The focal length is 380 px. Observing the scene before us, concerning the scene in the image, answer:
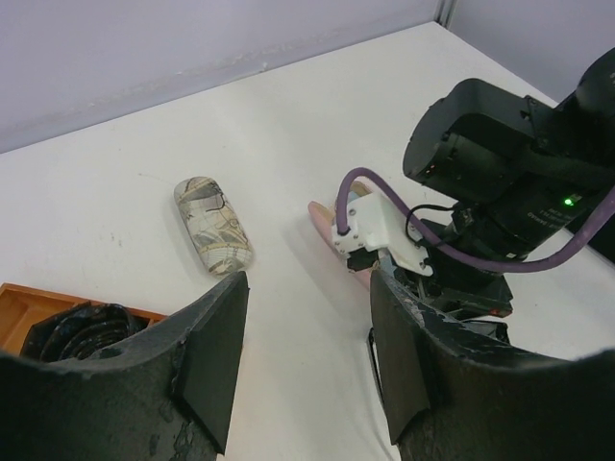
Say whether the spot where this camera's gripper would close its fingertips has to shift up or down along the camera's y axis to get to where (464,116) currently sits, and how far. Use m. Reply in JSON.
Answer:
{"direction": "up", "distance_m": 0.080}

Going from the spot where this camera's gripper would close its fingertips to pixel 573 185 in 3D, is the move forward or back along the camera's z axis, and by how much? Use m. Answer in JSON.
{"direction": "forward", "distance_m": 0.065}

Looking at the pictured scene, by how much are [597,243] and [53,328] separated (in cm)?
64.4

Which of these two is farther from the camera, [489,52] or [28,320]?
[489,52]

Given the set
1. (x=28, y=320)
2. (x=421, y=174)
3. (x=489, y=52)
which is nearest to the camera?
(x=421, y=174)

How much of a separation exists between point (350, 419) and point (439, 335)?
1.102 feet

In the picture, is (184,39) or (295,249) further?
(184,39)

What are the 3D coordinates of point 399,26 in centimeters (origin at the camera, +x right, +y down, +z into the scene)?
(19.4, -46.1, 84.3)

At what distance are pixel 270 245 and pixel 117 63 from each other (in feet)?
1.292

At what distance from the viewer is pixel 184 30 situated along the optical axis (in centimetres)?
60.6

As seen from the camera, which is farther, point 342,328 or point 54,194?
point 54,194

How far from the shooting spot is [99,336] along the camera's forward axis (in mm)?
371

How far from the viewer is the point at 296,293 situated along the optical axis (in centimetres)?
45.0

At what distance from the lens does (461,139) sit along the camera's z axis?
21.2cm

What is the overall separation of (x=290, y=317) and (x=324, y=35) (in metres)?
0.595

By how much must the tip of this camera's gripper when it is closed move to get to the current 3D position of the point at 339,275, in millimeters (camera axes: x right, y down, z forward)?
(35, 37, 317)

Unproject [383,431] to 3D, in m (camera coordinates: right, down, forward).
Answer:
(0.069, 0.199, 0.367)

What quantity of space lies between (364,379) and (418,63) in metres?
0.619

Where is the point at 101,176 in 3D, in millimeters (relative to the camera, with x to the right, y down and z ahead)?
(-313, -79, 549)

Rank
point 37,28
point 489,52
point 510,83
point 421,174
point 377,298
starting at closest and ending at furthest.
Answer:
point 377,298 → point 421,174 → point 37,28 → point 510,83 → point 489,52

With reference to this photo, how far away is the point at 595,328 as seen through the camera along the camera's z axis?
0.435 meters

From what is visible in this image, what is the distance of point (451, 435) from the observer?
0.066 metres

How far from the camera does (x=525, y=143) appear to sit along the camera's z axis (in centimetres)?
20.6

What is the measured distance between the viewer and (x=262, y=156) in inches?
22.93

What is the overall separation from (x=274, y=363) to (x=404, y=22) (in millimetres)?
795

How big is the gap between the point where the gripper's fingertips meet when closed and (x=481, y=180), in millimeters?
139

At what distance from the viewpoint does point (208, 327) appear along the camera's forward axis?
0.297 feet
